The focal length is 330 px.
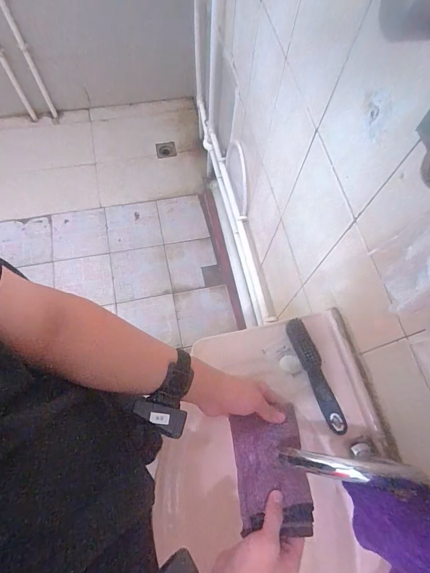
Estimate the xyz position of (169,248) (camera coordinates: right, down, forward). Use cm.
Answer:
(-19.9, -16.7, 145.1)

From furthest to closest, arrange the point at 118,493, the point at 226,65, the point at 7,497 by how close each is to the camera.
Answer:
the point at 226,65 → the point at 118,493 → the point at 7,497

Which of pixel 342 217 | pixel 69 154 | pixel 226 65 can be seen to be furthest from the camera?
pixel 69 154

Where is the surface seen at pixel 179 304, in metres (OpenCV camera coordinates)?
(-0.149, 0.075, 1.382)

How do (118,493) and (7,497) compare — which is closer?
(7,497)

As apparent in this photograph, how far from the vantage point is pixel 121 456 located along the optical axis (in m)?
0.387

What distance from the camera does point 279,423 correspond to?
479mm

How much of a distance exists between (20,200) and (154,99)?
2.759 feet

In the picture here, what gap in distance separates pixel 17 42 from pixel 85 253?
803mm

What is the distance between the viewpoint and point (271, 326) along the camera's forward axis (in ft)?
2.144

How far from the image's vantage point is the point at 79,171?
1.576 m

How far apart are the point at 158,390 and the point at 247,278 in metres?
0.884

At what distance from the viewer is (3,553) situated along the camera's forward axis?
31.2 centimetres

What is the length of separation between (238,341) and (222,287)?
75.7 centimetres

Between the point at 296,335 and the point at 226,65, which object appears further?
the point at 226,65

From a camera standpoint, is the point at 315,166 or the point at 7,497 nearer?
the point at 7,497

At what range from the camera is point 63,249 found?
1.383 metres

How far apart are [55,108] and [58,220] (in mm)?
545

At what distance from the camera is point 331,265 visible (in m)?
0.650

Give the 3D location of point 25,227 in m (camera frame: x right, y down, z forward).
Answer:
(-0.810, -0.254, 1.405)

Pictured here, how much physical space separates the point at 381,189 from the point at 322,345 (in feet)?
1.052

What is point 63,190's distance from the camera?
5.325 ft

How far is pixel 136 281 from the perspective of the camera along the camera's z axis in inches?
55.13
